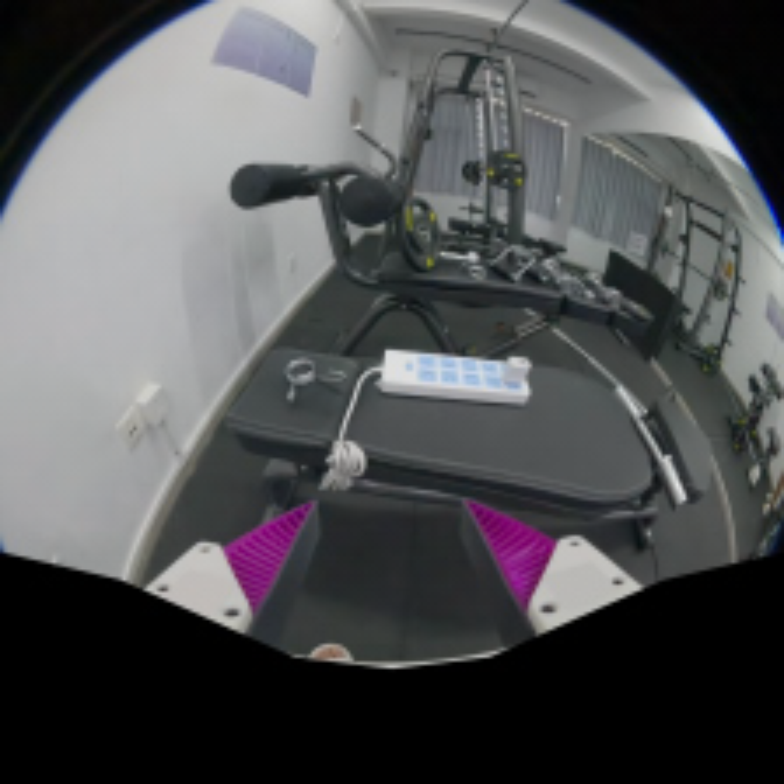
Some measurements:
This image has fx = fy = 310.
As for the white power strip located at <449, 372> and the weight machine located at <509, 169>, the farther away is the weight machine.
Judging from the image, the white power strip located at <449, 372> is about 29 cm long.
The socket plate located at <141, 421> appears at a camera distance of 64 cm.
